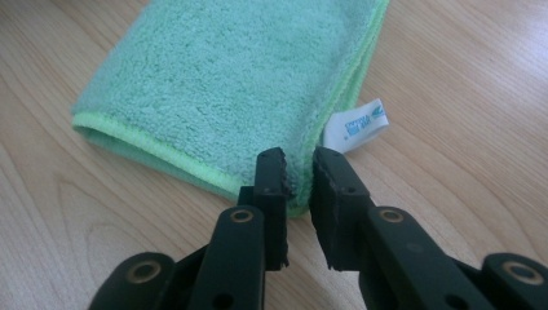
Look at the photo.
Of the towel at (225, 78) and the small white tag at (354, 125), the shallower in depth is the small white tag.
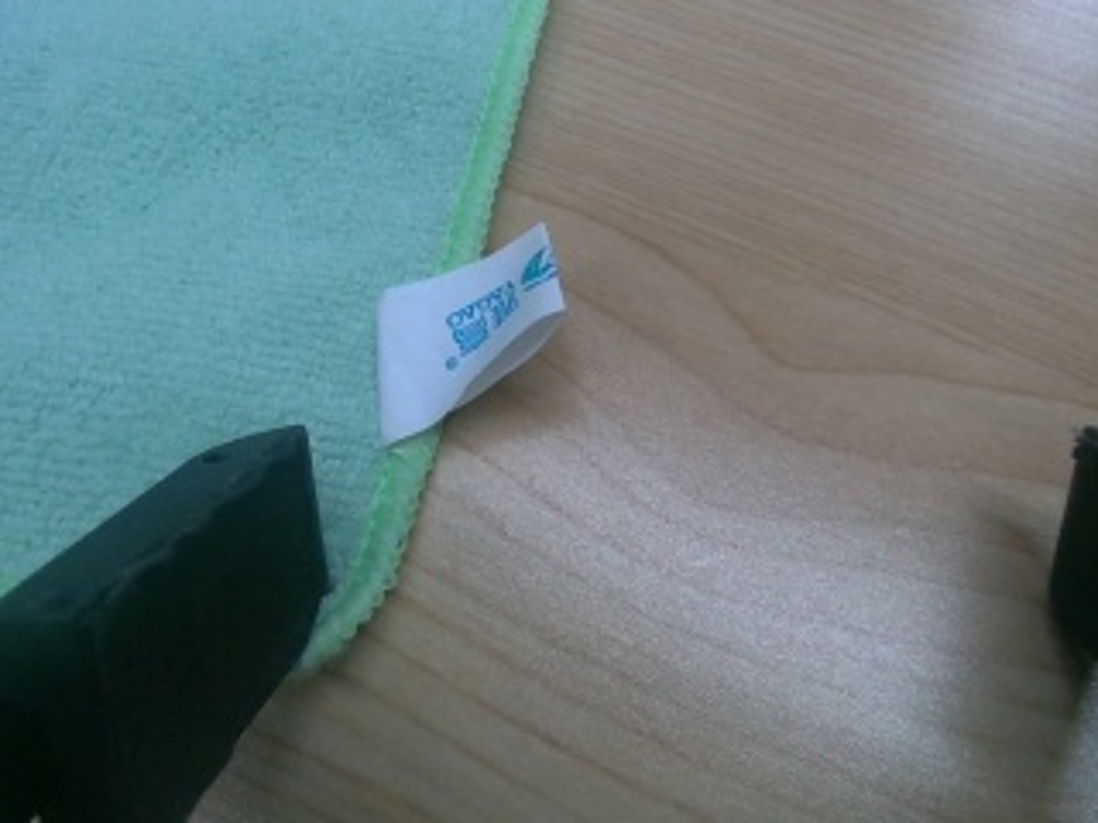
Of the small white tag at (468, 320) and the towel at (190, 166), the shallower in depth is the small white tag.
